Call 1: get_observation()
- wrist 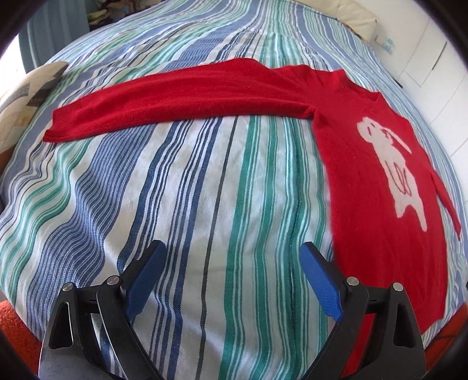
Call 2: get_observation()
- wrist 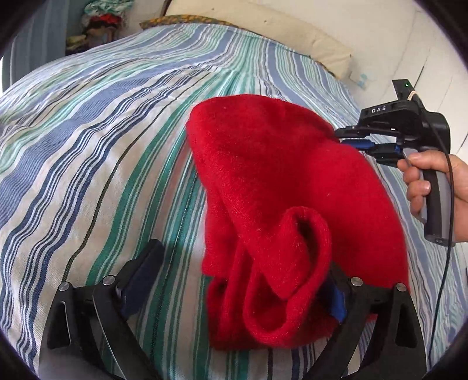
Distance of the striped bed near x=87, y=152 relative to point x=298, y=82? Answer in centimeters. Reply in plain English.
Around 98.6 cm, point to point.
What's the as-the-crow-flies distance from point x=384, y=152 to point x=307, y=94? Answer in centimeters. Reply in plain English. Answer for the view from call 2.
I get 55.6 cm.
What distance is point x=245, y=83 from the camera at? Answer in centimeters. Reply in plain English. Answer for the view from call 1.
It's 19.3 cm away.
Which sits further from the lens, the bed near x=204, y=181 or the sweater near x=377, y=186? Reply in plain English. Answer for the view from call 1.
I'd go with the sweater.
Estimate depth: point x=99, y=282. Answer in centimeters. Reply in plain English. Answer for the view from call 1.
It's roughly 8.3 cm from the lens.
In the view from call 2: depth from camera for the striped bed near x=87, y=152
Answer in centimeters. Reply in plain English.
Depth: 11.4 cm.
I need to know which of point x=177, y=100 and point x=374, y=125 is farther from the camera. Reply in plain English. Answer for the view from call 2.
My answer is point x=177, y=100.
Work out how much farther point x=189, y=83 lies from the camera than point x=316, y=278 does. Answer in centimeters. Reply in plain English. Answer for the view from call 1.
It's 9.3 cm deeper.
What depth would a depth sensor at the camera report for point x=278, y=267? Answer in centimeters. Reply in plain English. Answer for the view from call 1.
Approximately 11.2 cm.
